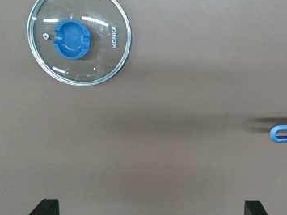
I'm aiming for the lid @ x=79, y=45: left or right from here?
Left
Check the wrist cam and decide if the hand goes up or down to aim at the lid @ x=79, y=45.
Up
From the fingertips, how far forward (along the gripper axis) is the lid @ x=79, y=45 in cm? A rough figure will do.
33cm
